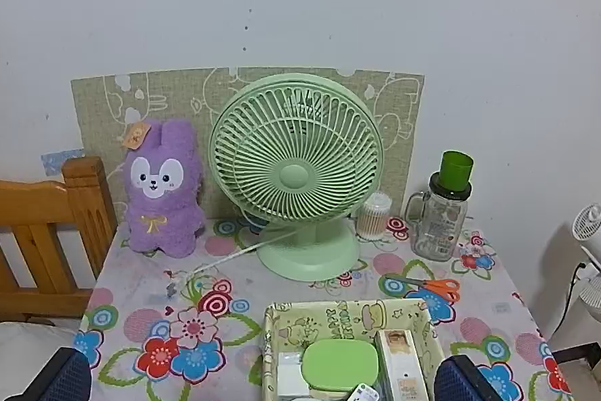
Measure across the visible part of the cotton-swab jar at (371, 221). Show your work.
Physical size ≈ 8.9 cm
Endpoints: (365, 239), (382, 192)
Size in pixels = √((382 - 365)² + (239 - 192)²) = 50 px
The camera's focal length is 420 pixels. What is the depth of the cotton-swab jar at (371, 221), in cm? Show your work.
Distance = focal length × physical size / size in pixels = 420 × 8.9 / 50 = 74.8 cm
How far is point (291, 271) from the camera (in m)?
0.652
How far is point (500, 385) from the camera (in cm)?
46.7
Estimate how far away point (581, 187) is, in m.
0.755
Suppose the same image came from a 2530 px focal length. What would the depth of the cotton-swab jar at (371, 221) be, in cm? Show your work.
Distance = focal length × physical size / size in pixels = 2530 × 8.9 / 50 = 450.3 cm
